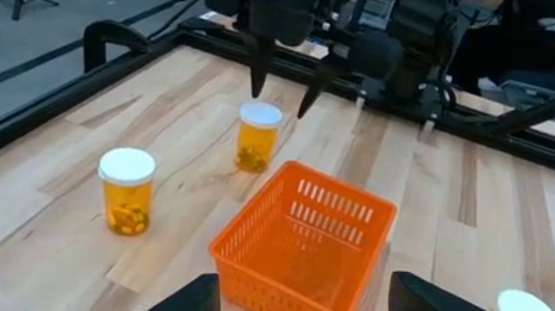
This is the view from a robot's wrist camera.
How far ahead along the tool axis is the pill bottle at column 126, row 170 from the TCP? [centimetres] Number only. 26.1
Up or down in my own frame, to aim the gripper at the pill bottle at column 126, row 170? down
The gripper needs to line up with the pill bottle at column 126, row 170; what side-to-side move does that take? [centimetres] left: 12.5
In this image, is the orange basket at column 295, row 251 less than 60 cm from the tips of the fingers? Yes.
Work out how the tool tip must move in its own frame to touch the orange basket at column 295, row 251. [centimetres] right: 1.4, then down: 12.3, then forward: 29.2
